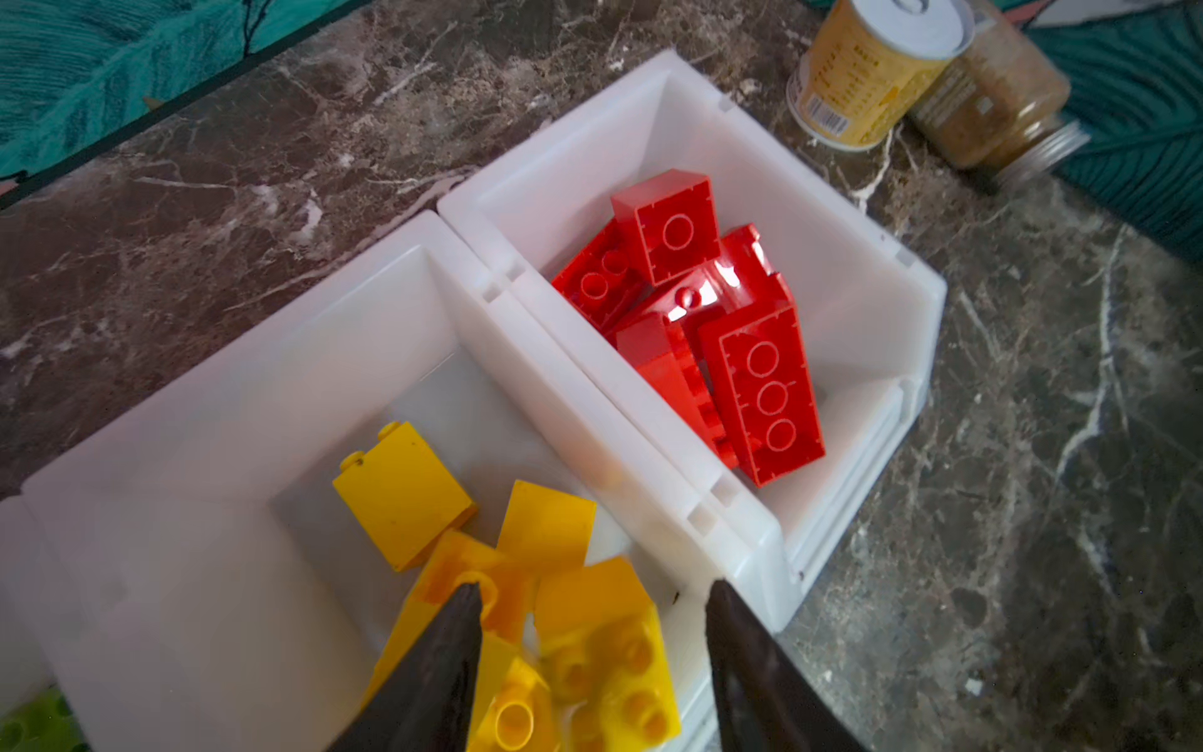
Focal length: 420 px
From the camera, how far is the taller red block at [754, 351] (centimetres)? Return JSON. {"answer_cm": 16.1}
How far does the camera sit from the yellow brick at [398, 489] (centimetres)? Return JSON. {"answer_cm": 14.8}
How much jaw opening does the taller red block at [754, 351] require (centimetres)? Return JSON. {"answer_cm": 3.9}
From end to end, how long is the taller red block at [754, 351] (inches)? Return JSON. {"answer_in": 2.6}
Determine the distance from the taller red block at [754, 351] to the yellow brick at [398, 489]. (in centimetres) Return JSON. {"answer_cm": 13.7}
